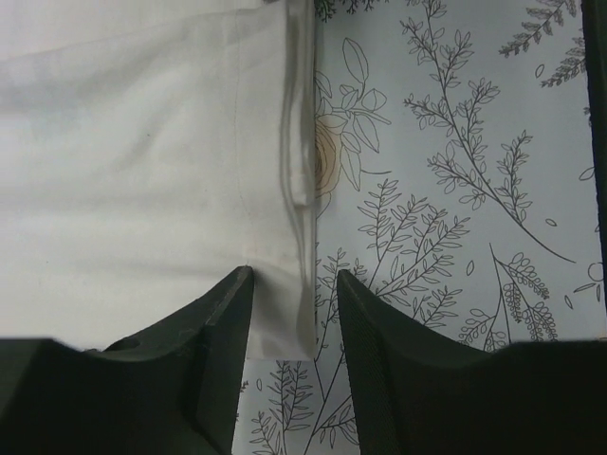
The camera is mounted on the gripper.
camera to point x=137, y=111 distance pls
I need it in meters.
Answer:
0.173 metres
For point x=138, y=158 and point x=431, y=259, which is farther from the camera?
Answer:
Point x=138, y=158
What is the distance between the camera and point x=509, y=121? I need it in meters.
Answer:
0.142 metres
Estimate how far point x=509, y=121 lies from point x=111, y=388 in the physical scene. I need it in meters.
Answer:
0.156 metres
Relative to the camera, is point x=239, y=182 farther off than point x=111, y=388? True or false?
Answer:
True
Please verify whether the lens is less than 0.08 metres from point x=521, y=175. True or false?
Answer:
False
